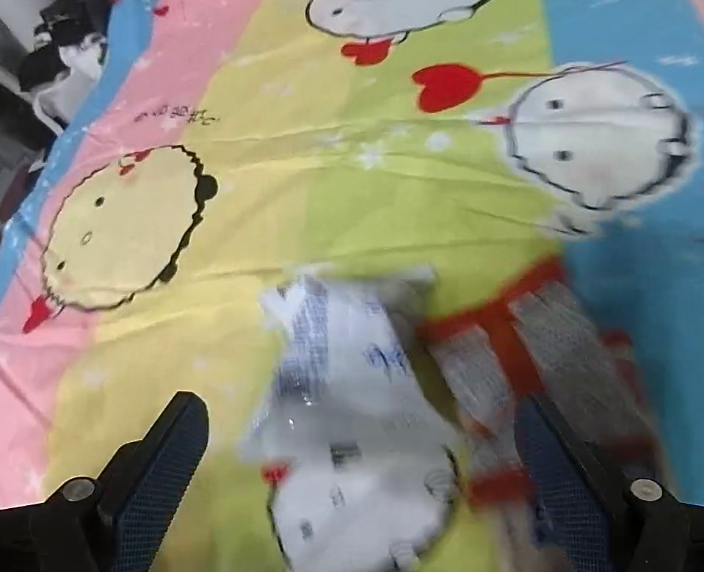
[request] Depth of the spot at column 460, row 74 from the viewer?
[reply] 23.8 centimetres.
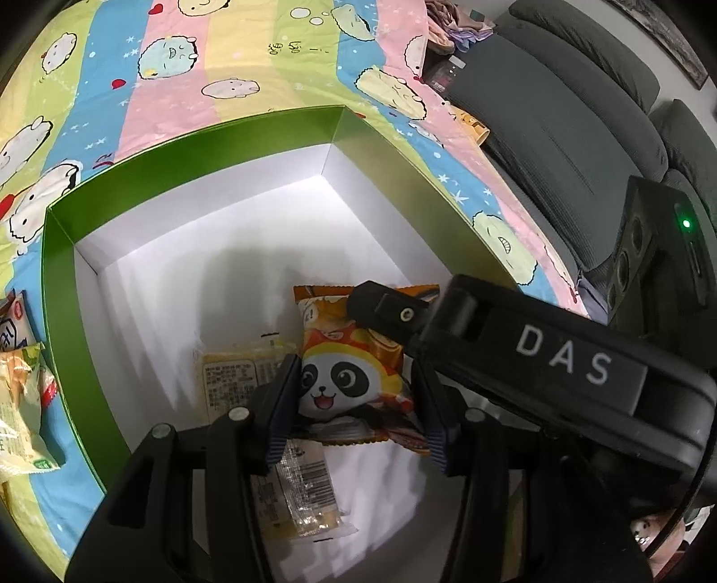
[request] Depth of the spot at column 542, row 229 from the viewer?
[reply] 48.7 centimetres.
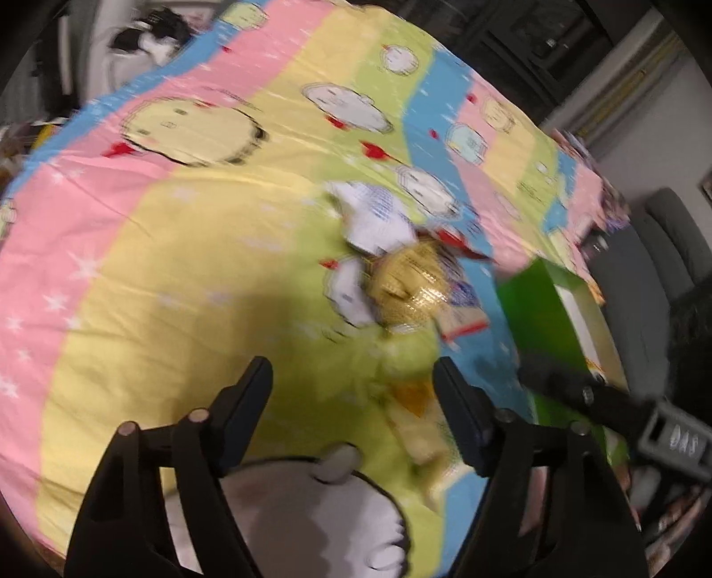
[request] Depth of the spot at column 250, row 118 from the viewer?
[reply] 24.4 centimetres.
